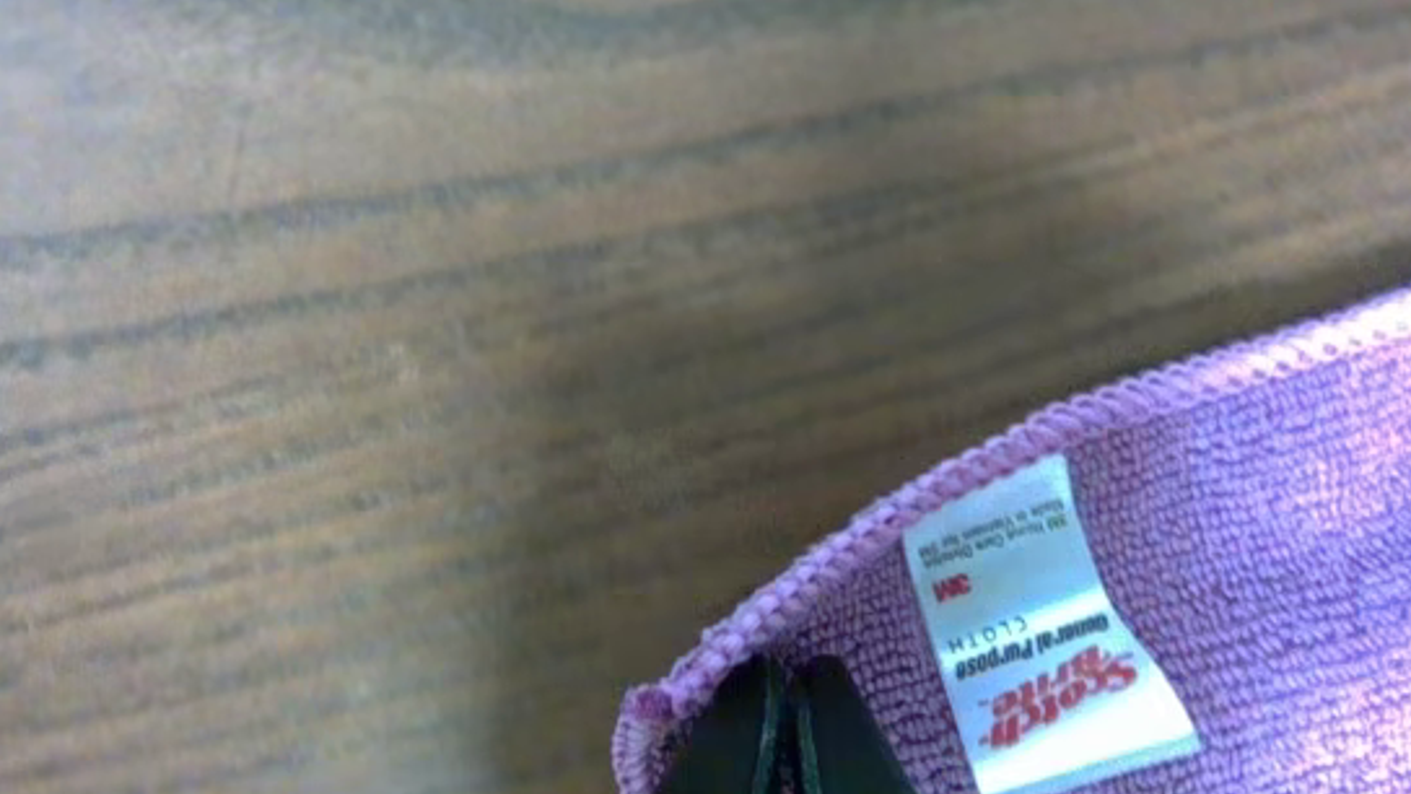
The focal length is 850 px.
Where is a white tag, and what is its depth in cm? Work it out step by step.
Pixel: (1072, 717)
Edges: (966, 495), (1095, 779)
Size in the image = √((1095 - 966)² + (779 - 495)²) = 312 px
Physical size ≈ 3.6 cm
Depth = focal length × physical size / size in the image = 850 × 3.6 / 312 = 9.8 cm
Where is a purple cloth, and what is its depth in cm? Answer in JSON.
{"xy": [1342, 476], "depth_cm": 9.7}
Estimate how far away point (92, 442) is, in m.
0.108
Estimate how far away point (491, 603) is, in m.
0.102
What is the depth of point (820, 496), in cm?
10.2
